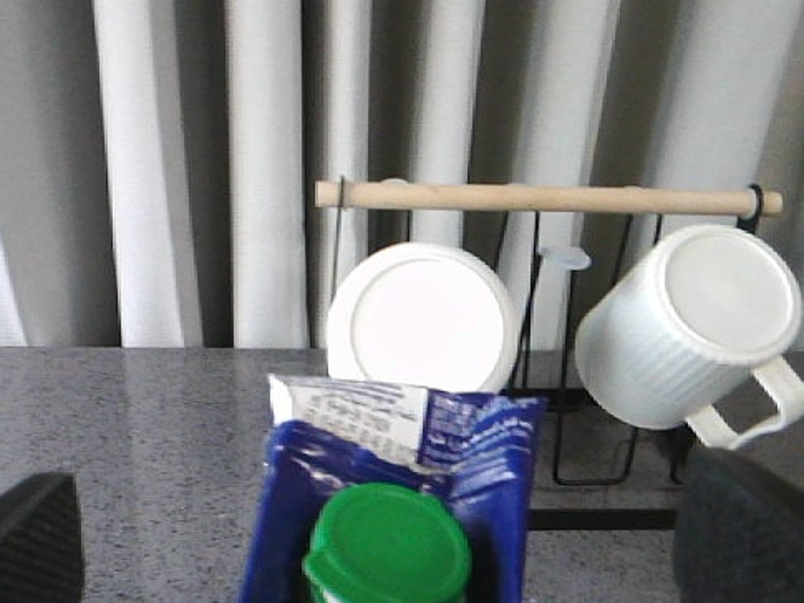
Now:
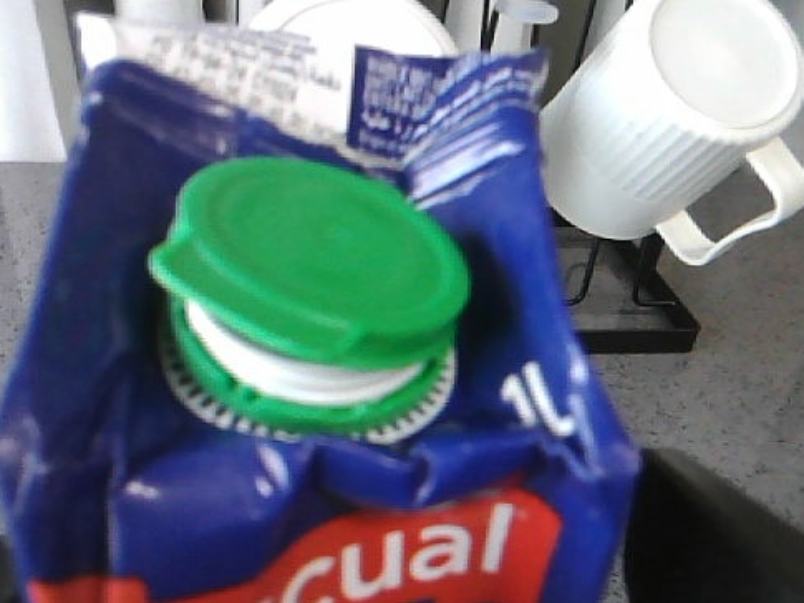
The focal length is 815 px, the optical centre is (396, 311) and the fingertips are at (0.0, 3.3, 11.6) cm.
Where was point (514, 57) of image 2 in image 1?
[522, 407]
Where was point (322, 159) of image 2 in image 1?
[400, 476]
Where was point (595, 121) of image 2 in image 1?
[625, 339]
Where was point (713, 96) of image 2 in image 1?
[721, 326]
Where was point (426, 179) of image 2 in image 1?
[463, 484]
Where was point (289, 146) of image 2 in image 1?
[382, 466]
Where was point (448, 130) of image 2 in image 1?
[478, 453]
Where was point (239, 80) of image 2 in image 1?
[357, 420]
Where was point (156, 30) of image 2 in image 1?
[311, 386]
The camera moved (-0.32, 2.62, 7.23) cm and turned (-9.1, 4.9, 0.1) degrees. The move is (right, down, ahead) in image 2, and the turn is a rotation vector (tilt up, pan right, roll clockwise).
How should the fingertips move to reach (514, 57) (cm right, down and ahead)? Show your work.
Match in image 1: (522, 407)
Lens distortion: small
With the camera's turn undone = (522, 407) rotated by (9.1, -4.9, -0.1) degrees = (451, 277)
Parallax in y = 277 − 57 = 220 px
Pixels from centre = 277 − 311 = -34 px
Depth = (focal length × move down − pixels from centre × move ahead) / parallax = (815 × 2.62 − (-34) × 7.23) / 220 = (2135.3 − (-245.82)) / 220 = 2381.12 / 220 = 10.8 cm
Right of the camera = (x − centre x) × depth / focal length = (514 − 396) × 10.8 / 815 = 1.6 cm
Down from the camera = (y − centre y) × depth / focal length = (57 − 311) × 10.8 / 815 = -3.4 cm
Offset = (right, down, depth) − fingertips = (1.6, -3.4, 10.8) − (0.0, 3.3, 11.6) = (1.6, -6.7, -0.8) cm
Between the fingers? no
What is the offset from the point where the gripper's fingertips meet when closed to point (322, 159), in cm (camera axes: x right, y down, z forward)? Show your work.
Match in image 1: (400, 476)
Lens distortion: small
With the camera's turn undone = (400, 476) rotated by (9.1, -4.9, -0.1) degrees = (331, 345)
Parallax in y = 345 − 159 = 186 px
Pixels from centre = 345 − 311 = 34 px
Depth = (focal length × move down − pixels from centre × move ahead) / parallax = (815 × 2.62 − 34 × 7.23) / 186 = (2135.3 − 245.82) / 186 = 1889.48 / 186 = 10.2 cm
Right of the camera = (x − centre x) × depth / focal length = (322 − 396) × 10.2 / 815 = -0.9 cm
Down from the camera = (y − centre y) × depth / focal length = (159 − 311) × 10.2 / 815 = -1.9 cm
Offset = (right, down, depth) − fingertips = (-0.9, -1.9, 10.2) − (0.0, 3.3, 11.6) = (-0.9, -5.2, -1.4) cm
Between the fingers? no
